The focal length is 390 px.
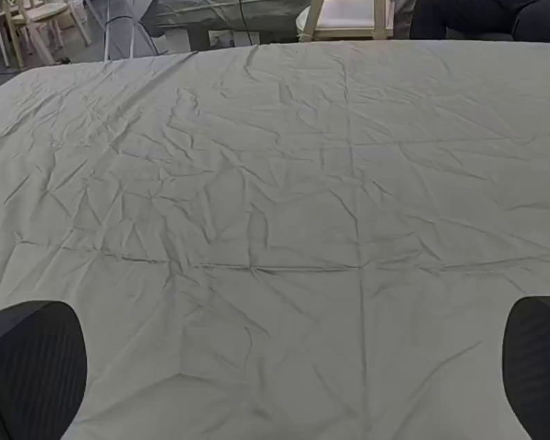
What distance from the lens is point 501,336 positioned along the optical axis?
31.3 centimetres

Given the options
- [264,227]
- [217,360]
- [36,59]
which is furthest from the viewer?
[36,59]

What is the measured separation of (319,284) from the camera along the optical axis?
1.286ft

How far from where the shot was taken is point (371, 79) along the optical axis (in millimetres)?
737

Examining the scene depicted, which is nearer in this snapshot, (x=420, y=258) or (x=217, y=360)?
(x=217, y=360)

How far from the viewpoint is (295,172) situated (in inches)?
21.06

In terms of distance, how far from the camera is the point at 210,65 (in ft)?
2.896

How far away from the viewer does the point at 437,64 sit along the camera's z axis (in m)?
0.769

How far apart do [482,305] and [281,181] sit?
0.297m

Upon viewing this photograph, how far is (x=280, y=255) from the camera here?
428mm

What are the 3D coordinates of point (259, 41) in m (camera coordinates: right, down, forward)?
(-0.088, -0.922, 1.890)

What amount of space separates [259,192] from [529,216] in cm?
34.1

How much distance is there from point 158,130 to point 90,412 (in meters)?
0.487

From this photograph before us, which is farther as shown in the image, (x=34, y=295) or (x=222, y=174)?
(x=222, y=174)

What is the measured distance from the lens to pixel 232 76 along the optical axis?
0.815m

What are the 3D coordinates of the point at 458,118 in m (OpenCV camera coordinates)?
(0.308, -0.158, 0.591)

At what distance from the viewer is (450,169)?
0.497 meters

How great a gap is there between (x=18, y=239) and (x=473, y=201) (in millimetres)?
593

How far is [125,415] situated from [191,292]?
0.472 feet

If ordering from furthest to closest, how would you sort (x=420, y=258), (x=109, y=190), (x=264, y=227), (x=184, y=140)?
(x=184, y=140) > (x=109, y=190) > (x=264, y=227) > (x=420, y=258)

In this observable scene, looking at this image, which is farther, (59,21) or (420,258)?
(59,21)

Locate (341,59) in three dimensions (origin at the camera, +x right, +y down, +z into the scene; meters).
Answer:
(0.152, -0.364, 0.833)
